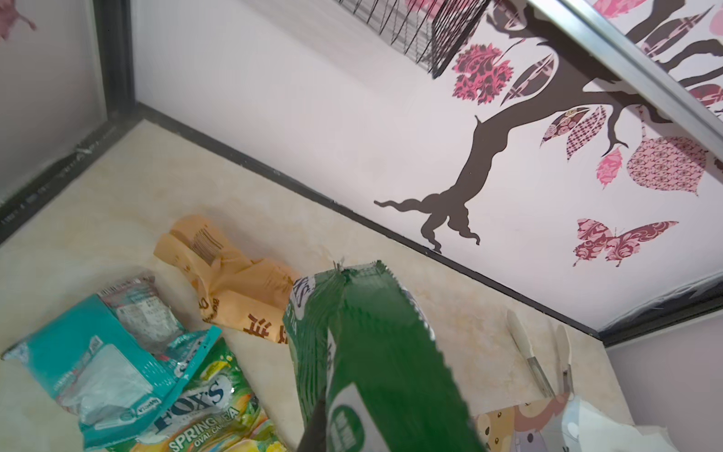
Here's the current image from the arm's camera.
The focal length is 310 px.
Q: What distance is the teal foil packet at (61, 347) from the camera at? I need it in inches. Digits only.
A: 11.0
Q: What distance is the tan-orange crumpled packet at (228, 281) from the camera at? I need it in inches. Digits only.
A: 14.3
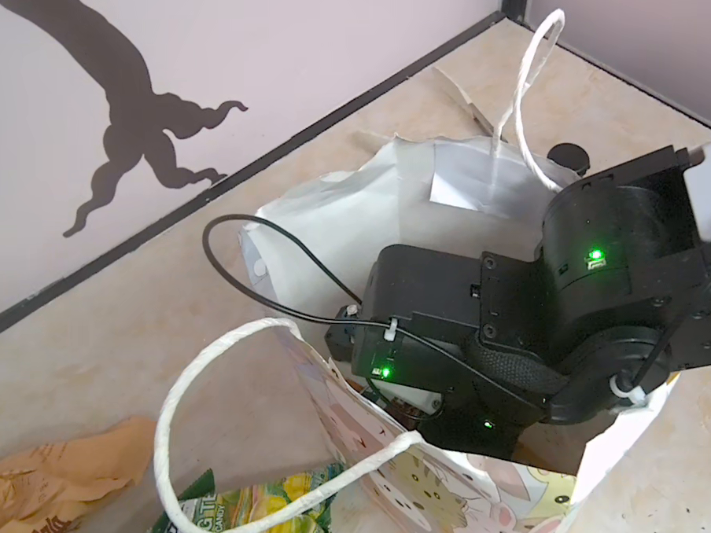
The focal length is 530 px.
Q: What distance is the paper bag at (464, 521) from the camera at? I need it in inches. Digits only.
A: 9.8
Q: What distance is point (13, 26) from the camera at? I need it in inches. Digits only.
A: 20.4
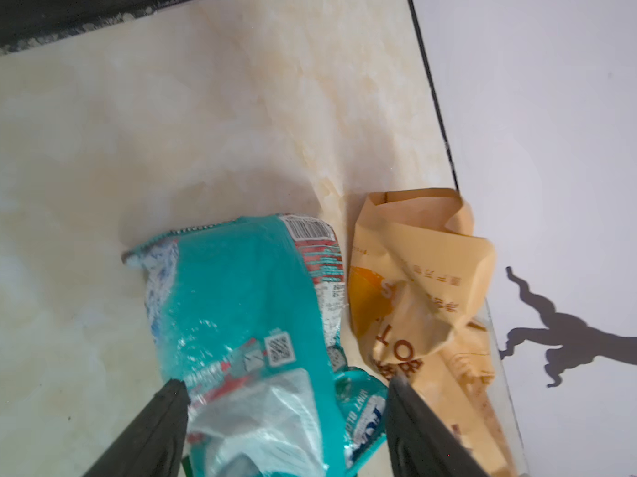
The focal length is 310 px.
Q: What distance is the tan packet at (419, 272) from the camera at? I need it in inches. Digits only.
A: 7.1
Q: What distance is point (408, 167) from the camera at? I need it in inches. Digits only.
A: 12.7
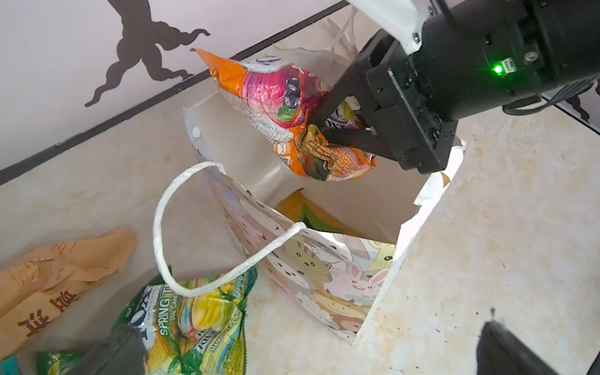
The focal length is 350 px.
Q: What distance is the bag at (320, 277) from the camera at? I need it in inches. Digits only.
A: 12.0
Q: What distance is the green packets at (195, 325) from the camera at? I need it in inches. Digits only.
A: 16.8
